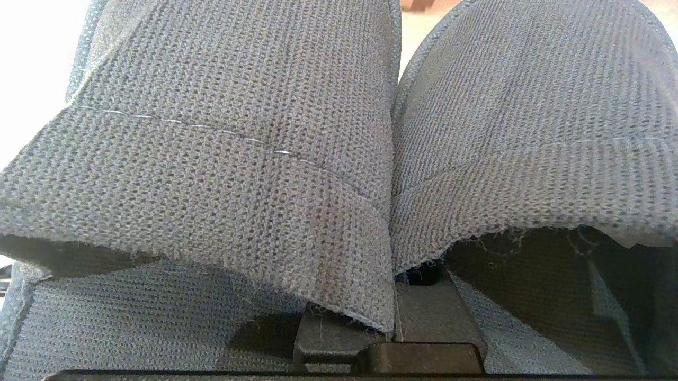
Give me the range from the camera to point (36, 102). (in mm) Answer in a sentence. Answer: It's about 591 mm away.
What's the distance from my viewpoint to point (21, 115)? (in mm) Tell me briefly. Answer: Maybe 587 mm.
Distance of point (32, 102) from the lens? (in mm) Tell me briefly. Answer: About 590 mm from the camera.
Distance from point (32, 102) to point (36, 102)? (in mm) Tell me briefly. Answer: approx 6 mm
